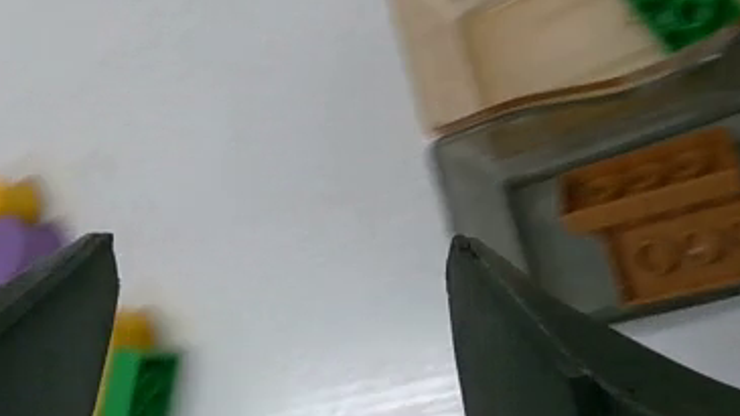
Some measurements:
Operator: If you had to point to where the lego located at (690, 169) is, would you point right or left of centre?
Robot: right
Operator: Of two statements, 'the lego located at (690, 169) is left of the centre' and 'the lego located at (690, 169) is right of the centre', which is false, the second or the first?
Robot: the first
